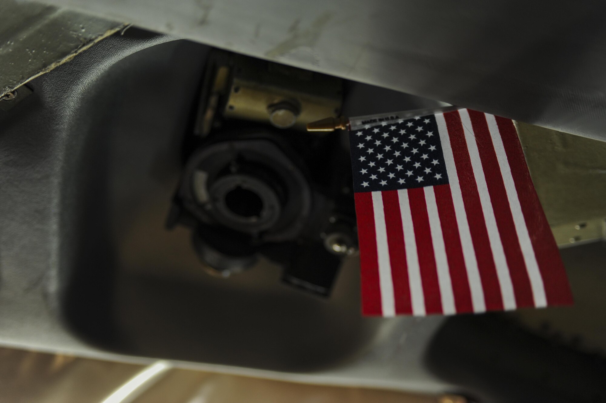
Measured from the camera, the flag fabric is 32.9 centimeters away.
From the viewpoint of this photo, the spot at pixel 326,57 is 30.6 centimeters away.
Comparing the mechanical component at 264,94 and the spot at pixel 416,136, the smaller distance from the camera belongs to the spot at pixel 416,136.
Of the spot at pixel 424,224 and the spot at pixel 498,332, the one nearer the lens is the spot at pixel 424,224.
